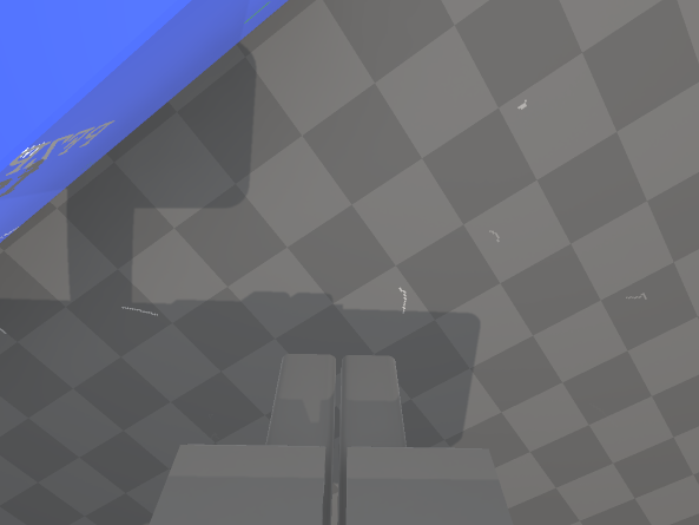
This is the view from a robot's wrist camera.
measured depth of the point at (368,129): 11.4 cm.
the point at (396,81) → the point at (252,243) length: 5.5 cm.
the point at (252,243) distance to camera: 12.7 cm.
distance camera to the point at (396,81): 10.9 cm.
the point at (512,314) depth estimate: 13.5 cm.
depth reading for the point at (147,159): 11.8 cm.
